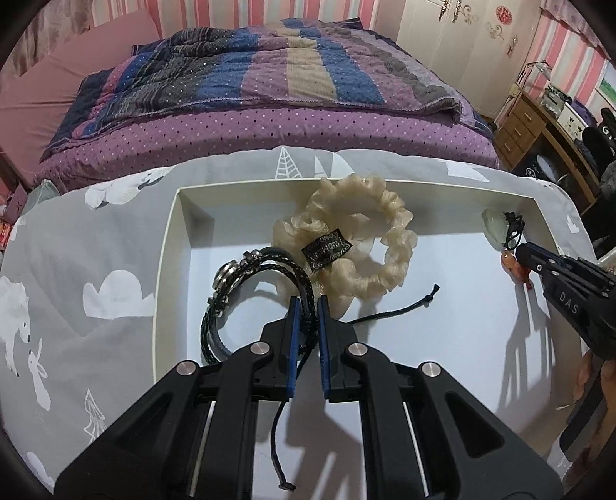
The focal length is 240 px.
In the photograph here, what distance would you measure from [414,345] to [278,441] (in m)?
0.097

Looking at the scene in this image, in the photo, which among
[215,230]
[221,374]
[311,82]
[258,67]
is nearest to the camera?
[221,374]

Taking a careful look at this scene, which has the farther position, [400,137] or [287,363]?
[400,137]

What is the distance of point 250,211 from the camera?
14.0 centimetres

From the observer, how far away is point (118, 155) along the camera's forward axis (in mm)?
594

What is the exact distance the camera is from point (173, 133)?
0.620 m

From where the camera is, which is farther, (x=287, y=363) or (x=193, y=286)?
(x=193, y=286)

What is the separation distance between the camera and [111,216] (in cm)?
14.3

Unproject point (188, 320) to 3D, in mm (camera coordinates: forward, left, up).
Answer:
(120, 69, -43)

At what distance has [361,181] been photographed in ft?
0.415

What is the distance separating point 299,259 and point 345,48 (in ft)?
4.562

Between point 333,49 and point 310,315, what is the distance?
135.0cm

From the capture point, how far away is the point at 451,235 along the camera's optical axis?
16.5cm

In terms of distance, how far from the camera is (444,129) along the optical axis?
0.711 m

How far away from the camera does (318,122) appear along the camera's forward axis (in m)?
0.665

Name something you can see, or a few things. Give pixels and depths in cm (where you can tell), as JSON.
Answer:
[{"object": "white box", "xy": [169, 269], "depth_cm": 10.9}, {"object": "black braided bracelet", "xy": [246, 304]}]

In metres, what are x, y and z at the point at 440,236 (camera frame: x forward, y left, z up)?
(0.163, -0.103, 0.007)

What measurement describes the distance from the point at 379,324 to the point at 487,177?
0.225 metres
